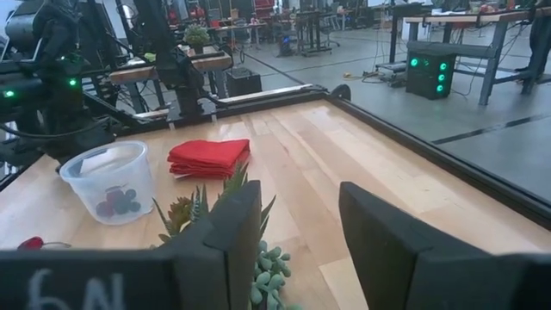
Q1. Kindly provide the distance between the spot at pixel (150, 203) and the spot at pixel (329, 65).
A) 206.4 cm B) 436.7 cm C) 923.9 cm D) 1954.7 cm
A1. B) 436.7 cm

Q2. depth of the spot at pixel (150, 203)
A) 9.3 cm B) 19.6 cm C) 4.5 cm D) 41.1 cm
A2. D) 41.1 cm

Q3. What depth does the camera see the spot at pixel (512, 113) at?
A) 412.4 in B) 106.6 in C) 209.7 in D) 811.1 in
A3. B) 106.6 in

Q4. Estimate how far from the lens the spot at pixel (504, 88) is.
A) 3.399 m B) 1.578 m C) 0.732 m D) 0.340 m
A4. A) 3.399 m

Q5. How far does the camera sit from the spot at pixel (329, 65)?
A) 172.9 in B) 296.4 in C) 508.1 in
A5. A) 172.9 in

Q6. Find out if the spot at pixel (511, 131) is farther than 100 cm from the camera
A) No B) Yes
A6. B) Yes

